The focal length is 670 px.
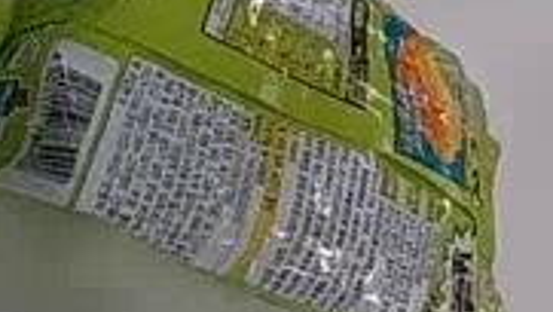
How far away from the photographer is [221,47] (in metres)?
0.222

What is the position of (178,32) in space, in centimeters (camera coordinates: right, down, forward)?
(-3.1, -4.0, 21.7)

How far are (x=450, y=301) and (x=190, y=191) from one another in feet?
0.385

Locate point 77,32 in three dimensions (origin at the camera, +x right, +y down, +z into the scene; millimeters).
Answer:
(-59, -37, 205)

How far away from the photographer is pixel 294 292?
0.720 ft

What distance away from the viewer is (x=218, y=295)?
0.805 ft

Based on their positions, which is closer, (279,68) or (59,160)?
(59,160)

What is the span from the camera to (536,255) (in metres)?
0.349

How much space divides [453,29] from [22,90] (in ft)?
0.877

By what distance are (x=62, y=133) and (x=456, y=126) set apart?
0.165 meters

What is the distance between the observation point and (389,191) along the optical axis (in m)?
0.239

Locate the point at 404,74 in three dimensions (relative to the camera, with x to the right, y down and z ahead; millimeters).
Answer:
(53, -33, 270)

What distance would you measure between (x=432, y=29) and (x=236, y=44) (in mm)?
188

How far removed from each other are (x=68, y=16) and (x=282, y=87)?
0.231 feet

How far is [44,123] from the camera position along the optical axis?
19.4cm

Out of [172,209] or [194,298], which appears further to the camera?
[194,298]

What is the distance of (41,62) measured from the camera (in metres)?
0.200

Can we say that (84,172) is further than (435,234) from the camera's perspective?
No

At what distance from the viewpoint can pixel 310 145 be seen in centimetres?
22.6

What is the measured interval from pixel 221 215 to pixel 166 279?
47 mm

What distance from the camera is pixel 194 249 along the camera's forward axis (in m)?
0.206
